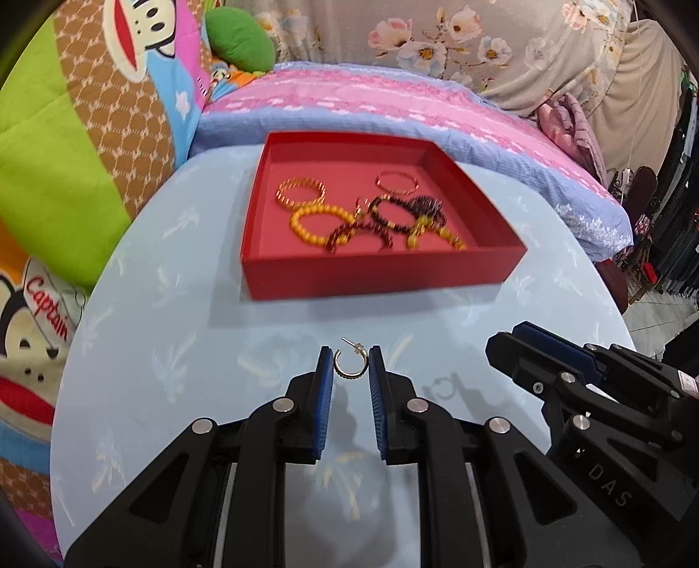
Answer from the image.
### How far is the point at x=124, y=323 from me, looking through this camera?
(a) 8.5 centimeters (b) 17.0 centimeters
b

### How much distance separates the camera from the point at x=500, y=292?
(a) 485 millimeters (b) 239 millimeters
b

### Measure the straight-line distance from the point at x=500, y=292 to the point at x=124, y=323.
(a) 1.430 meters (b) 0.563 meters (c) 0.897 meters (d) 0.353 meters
d

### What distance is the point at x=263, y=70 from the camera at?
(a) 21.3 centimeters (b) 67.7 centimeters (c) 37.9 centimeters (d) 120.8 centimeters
b

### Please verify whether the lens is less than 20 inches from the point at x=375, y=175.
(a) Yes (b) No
a

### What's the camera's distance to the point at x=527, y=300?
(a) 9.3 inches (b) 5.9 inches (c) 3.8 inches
a

